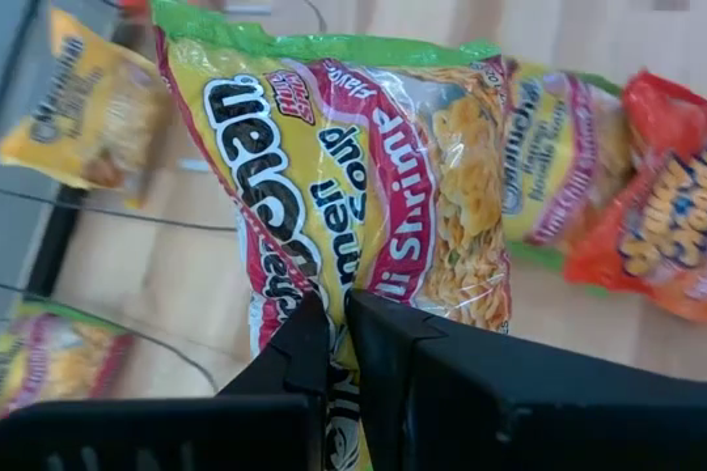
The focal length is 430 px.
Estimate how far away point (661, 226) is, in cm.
25.3
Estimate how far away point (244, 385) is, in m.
0.06
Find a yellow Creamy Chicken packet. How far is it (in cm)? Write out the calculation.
Pixel: (84, 136)
Edge pixels: (67, 184), (112, 43)
Size in pixels = sqrt((112 - 67)^2 + (184 - 43)^2) = 148 px
Physical size: about 13.0 cm
Distance from the camera = focal length * physical size / size in pixels = 430 * 13.0 / 148 = 37.8 cm
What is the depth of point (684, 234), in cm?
25.1
